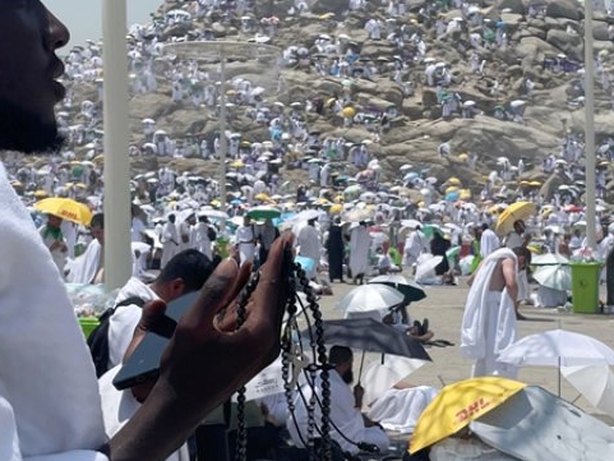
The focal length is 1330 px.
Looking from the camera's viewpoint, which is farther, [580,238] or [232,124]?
[232,124]

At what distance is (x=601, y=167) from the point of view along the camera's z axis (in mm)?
49796

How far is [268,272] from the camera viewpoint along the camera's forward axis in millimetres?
1188

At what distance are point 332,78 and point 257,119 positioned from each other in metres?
5.57

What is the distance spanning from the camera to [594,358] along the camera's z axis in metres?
8.73

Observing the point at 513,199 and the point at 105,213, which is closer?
the point at 105,213

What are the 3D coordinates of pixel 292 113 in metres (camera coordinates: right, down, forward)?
(-0.60, -4.91, 55.99)

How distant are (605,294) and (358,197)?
74.5 ft

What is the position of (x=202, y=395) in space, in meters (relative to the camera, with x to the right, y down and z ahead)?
(-0.09, 0.14, 1.13)

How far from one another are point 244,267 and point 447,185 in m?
46.6

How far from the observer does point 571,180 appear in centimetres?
4726

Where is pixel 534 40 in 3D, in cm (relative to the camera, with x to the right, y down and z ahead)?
(1058, -884, 6262)

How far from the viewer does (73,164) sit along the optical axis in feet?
163

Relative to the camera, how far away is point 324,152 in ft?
166

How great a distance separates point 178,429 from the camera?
3.67 ft

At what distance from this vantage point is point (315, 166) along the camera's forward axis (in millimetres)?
48375

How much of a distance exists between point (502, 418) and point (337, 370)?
1.28 m

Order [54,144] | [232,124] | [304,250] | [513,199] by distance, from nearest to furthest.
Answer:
1. [54,144]
2. [304,250]
3. [513,199]
4. [232,124]

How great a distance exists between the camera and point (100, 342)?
5.01m

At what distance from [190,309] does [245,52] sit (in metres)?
36.3

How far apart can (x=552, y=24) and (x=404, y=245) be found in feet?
117

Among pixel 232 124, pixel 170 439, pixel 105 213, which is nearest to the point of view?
pixel 170 439
